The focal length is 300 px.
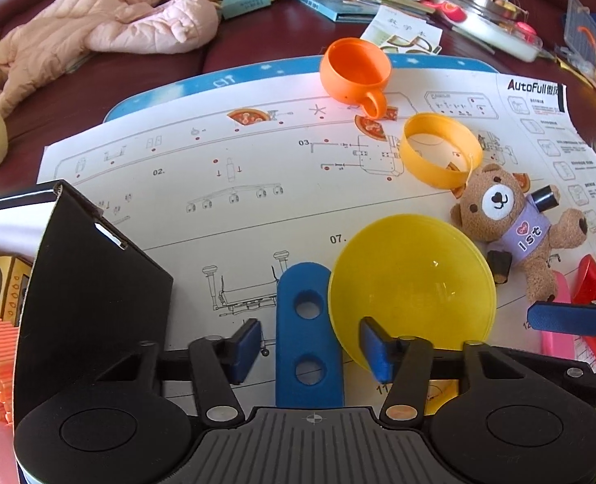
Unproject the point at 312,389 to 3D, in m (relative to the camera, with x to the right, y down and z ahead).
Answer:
(0.007, 0.082, 0.156)

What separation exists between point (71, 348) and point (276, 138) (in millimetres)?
230

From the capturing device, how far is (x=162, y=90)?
0.308 metres

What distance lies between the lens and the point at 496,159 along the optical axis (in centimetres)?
26.7

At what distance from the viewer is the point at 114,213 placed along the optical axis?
22.6 centimetres

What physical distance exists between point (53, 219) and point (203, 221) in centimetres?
14.1

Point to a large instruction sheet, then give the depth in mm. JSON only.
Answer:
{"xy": [218, 186], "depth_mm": 238}

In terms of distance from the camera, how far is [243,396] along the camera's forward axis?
0.169m

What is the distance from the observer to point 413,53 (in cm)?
36.5

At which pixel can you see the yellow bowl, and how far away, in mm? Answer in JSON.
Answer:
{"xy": [411, 284], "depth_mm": 172}

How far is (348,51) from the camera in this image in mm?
259

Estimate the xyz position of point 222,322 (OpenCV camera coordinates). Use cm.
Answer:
(-5.0, 5.2, 19.0)

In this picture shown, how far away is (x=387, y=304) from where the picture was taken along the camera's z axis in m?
0.168

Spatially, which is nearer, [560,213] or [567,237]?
[567,237]

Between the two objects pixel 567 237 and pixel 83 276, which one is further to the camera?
pixel 567 237

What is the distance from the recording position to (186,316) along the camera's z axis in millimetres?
191

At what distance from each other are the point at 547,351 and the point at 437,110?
0.270m

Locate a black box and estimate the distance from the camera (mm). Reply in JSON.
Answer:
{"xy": [91, 302], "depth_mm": 106}

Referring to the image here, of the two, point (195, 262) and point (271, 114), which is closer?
point (195, 262)

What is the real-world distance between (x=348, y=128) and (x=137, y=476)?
290 mm
